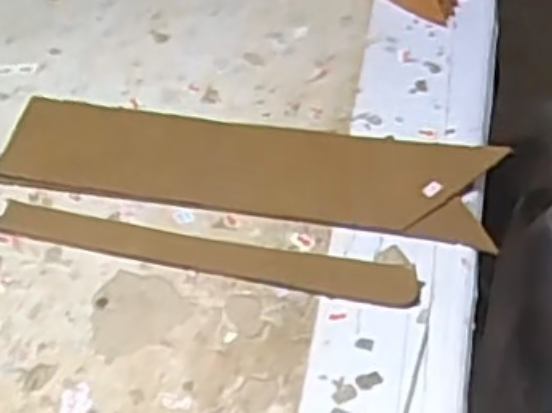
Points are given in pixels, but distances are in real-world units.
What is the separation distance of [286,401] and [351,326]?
43 mm

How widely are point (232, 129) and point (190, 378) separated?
138 millimetres

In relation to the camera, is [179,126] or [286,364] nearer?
[286,364]

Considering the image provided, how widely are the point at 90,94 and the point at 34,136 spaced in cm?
3.7

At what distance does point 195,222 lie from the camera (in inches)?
17.00

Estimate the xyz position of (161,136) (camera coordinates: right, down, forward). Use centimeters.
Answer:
(-5.7, -3.5, 46.8)

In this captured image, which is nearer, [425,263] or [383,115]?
[425,263]

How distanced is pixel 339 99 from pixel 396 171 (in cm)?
6.2

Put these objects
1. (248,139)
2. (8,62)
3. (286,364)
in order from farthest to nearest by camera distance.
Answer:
(8,62) → (248,139) → (286,364)

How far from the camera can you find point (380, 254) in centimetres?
41.5

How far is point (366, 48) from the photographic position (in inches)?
19.86

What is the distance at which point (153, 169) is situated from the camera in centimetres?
45.5

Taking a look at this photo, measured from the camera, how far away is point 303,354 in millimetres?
384

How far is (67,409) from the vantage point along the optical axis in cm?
37.4

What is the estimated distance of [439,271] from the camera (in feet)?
1.336

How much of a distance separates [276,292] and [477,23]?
0.216 meters

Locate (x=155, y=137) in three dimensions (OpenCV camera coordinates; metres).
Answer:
(-0.060, -0.034, 0.469)

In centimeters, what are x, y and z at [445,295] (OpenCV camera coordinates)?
(7.3, 3.8, 40.0)

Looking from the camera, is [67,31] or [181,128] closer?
[181,128]

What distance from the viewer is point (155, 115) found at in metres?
0.473

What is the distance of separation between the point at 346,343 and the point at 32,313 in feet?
0.441

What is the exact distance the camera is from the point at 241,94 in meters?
0.487

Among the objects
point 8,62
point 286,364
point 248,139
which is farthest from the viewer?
point 8,62
